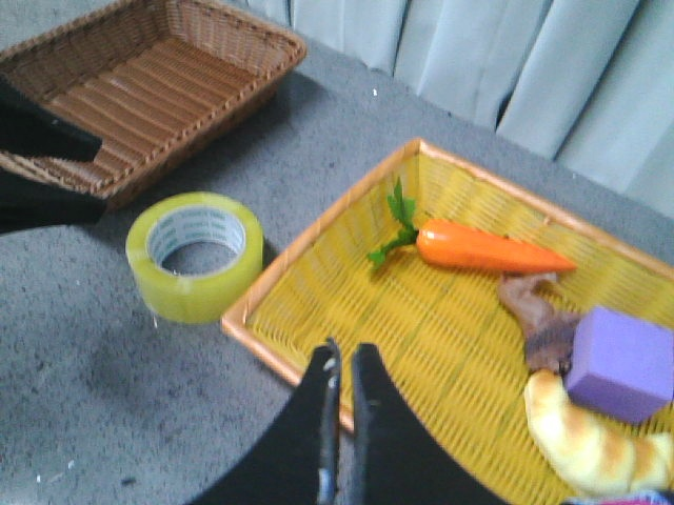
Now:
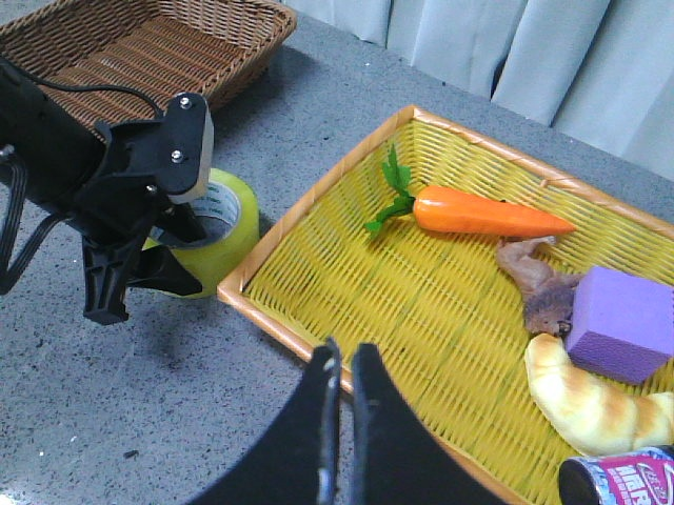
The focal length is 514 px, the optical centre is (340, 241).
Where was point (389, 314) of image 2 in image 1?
[390, 346]
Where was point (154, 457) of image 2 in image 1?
[151, 485]
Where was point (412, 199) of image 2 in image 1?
[416, 231]
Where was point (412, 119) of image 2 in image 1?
[418, 152]
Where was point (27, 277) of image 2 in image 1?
[30, 297]
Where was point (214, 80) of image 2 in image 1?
[224, 107]
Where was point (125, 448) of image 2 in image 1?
[123, 475]
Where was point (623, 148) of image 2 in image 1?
[626, 186]
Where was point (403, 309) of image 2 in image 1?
[405, 342]
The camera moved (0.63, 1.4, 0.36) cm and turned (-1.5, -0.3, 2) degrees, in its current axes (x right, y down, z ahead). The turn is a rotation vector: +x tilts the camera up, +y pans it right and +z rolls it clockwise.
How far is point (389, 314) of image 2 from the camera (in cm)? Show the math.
In image 1: (390, 346)
Lens distortion: small
With the camera's turn undone = (390, 346) rotated by (1.5, 0.3, -2) degrees = (396, 330)
Disparity in y = 330 - 314 = 16 px
Pixels from centre = 330 - 241 = 89 px
Depth = (focal length * move down - pixels from centre * move ahead) / disparity = (514 * 1.4 - 89 * 0.36) / 16 = (719.6 - 32.04) / 16 = 687.56 / 16 = 43.0 cm
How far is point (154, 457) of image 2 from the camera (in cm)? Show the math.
In image 1: (151, 485)
Lens distortion: small
With the camera's turn undone = (151, 485) rotated by (1.5, 0.3, -2) degrees = (165, 475)
Disparity in y = 475 - 457 = 18 px
Pixels from centre = 475 - 241 = 234 px
Depth = (focal length * move down - pixels from centre * move ahead) / disparity = (514 * 1.4 - 234 * 0.36) / 18 = (719.6 - 84.24) / 18 = 635.36 / 18 = 35.3 cm
